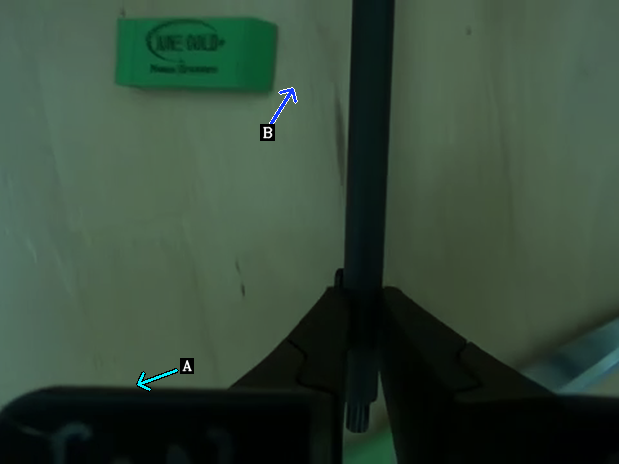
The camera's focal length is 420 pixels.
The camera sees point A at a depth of 13.8 centimetres.
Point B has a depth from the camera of 12.1 centimetres.
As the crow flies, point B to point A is 10.7 centimetres.
